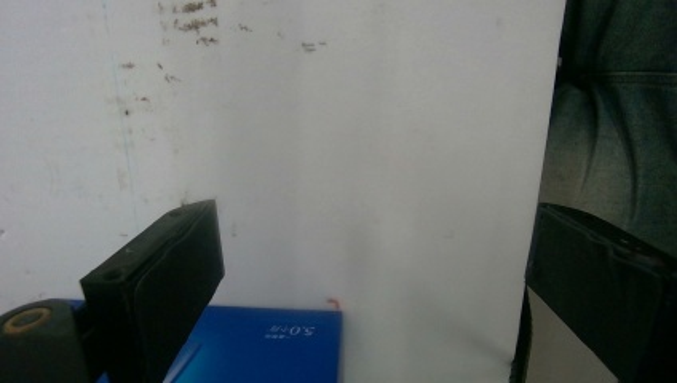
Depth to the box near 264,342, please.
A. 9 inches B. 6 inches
A
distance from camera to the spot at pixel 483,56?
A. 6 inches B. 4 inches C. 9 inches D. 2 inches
C
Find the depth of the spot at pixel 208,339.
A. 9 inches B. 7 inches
A
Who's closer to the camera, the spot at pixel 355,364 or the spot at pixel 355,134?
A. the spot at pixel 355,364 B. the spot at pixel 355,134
B
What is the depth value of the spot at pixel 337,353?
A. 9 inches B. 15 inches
A
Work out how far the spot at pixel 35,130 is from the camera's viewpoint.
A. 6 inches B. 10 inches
B
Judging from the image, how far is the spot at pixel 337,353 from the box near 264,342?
2 inches
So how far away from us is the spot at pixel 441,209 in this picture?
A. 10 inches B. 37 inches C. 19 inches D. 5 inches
A
